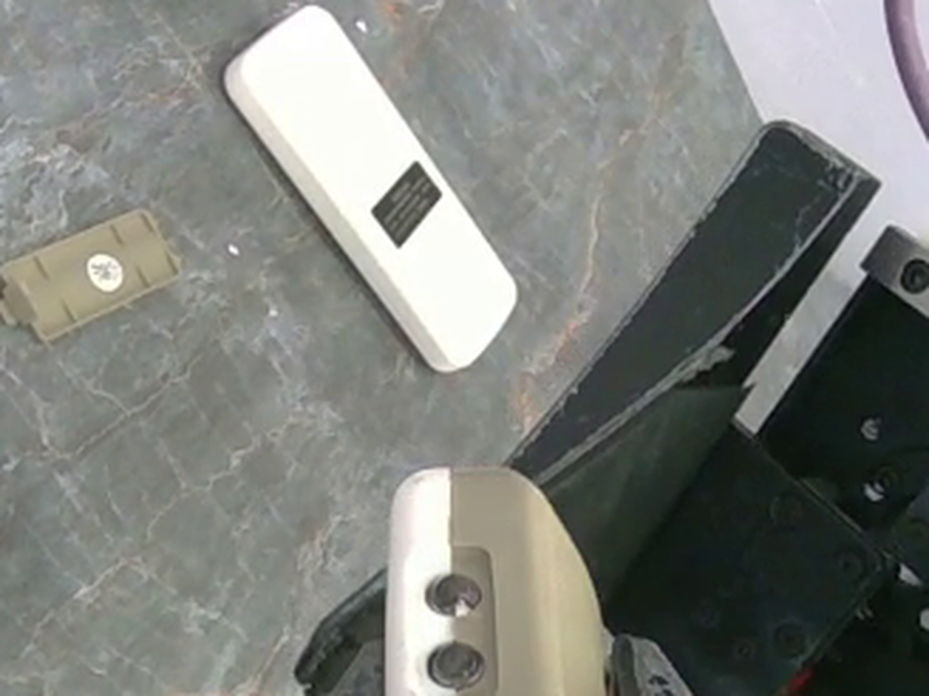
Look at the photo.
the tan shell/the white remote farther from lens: white remote
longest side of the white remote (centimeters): 13
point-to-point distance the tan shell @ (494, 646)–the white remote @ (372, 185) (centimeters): 35
